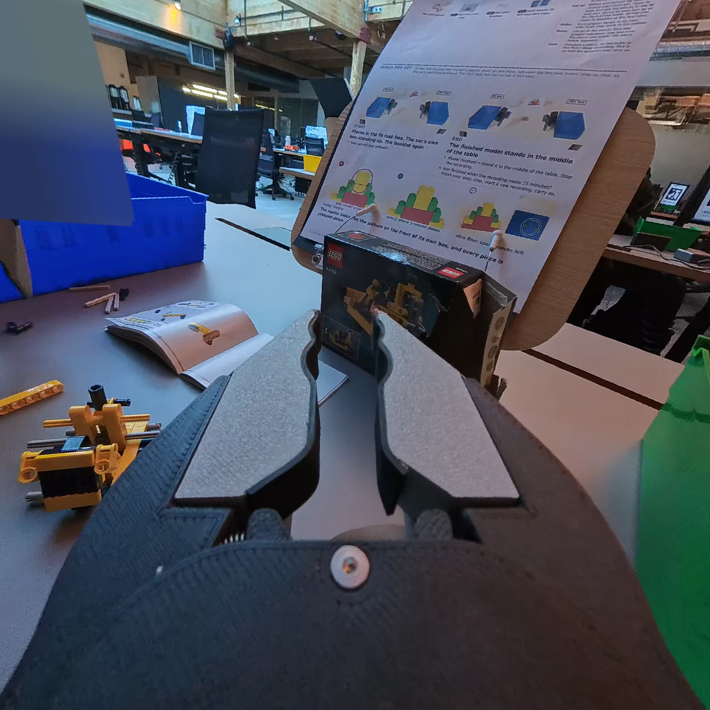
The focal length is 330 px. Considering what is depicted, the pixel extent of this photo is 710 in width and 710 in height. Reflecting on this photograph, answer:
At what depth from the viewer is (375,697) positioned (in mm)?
40

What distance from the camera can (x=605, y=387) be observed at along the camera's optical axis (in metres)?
0.383

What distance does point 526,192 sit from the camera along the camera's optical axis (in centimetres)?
31.0

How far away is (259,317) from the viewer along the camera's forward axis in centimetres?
40.1

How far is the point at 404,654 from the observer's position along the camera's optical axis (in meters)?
0.043

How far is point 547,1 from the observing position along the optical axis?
1.111ft

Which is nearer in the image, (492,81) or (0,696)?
(0,696)

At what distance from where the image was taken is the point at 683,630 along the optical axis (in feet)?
0.449

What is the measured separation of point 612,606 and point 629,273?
1843mm

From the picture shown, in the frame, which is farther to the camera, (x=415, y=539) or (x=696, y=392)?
(x=696, y=392)

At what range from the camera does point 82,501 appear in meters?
0.172

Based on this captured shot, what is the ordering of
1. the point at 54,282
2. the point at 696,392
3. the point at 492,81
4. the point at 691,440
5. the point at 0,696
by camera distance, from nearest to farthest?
the point at 0,696 < the point at 691,440 < the point at 696,392 < the point at 492,81 < the point at 54,282

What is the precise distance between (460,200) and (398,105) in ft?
0.495

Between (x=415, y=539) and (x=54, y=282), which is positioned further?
(x=54, y=282)

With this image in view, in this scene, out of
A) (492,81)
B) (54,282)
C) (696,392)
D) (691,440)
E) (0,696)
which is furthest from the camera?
(54,282)

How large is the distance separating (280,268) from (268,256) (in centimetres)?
6.9

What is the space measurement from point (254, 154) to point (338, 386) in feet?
5.104

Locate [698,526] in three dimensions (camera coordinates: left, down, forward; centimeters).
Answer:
(-15.6, 7.7, 15.5)

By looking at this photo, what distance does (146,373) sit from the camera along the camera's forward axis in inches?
11.17

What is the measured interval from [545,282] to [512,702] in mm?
322

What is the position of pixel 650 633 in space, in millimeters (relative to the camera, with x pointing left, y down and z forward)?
(-42, 40, 49)

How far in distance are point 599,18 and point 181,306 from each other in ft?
1.694

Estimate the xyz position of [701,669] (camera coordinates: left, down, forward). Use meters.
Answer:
(-0.117, 0.106, 0.118)
